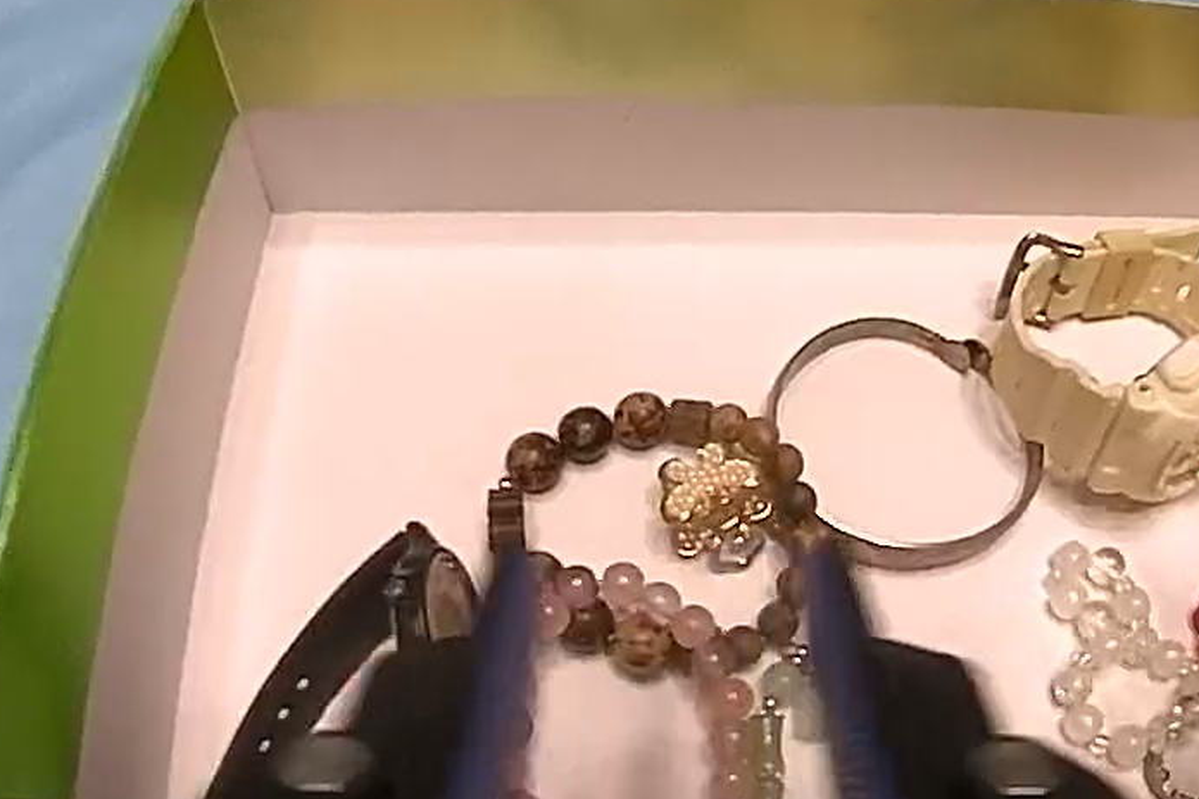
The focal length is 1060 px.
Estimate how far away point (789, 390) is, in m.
0.229
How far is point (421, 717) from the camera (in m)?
0.086
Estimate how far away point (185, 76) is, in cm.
19.4
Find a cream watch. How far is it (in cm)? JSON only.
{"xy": [1158, 435], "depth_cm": 19.0}
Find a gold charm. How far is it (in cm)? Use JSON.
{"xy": [716, 497], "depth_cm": 20.2}
